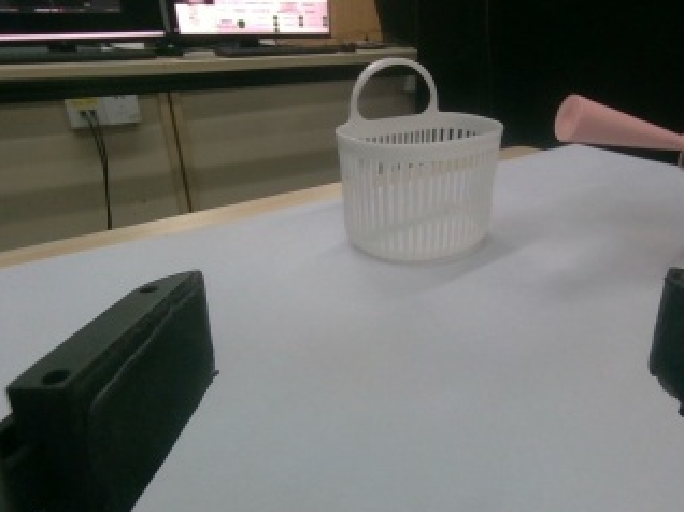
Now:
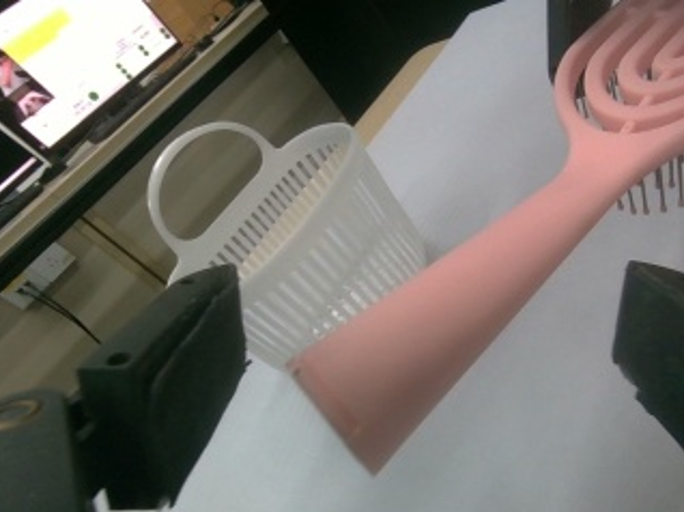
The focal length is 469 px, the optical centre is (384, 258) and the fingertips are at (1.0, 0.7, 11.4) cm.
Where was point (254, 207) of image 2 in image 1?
[403, 131]
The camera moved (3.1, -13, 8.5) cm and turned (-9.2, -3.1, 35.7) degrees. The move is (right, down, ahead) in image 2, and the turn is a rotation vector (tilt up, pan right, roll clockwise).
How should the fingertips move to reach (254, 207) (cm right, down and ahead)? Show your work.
Same point in image 1: (403, 131)
Lens distortion: small
With the camera's turn undone = (403, 131) rotated by (9.2, 3.1, -35.7) degrees = (323, 57)
Shift in y = 57 - 207 = -150 px
Pixels from centre = 57 - 258 = -201 px
Depth = (focal length × move down - pixels from centre × move ahead) / shift = (469 × (-13) - (-201) × 8.5) / (-150) = (-6097 - (-1708.5)) / (-150) = -4388.5 / (-150) = 29.3 cm
Right of the camera = (x - centre x) × depth / focal length = (254 - 384) × 29.3 / 469 = -8.1 cm
Down from the camera = (y - centre y) × depth / focal length = (207 - 258) × 29.3 / 469 = -3.2 cm
Offset = (right, down, depth) - fingertips = (-8.1, -3.2, 29.3) - (1.0, 0.7, 11.4) = (-9.1, -3.9, 17.9) cm
Between the fingers? no
